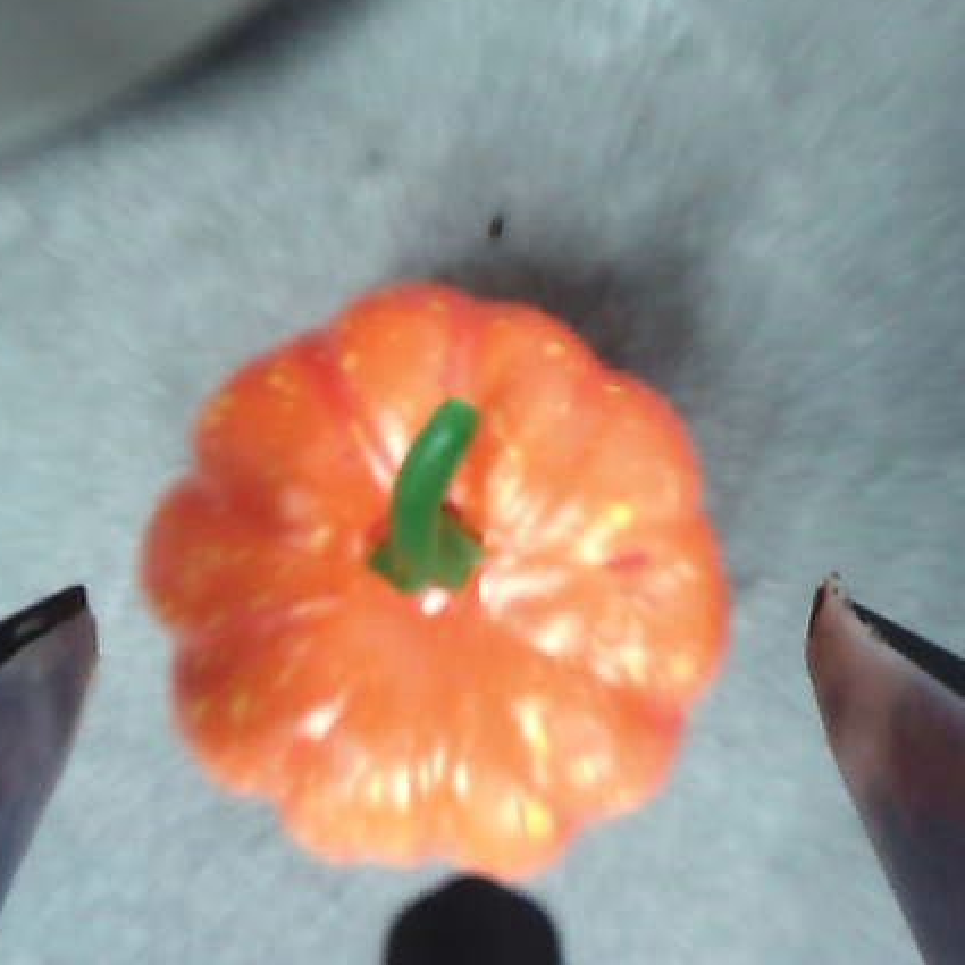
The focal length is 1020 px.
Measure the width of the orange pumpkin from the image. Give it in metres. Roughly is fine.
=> 0.07
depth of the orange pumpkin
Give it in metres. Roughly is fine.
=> 0.13
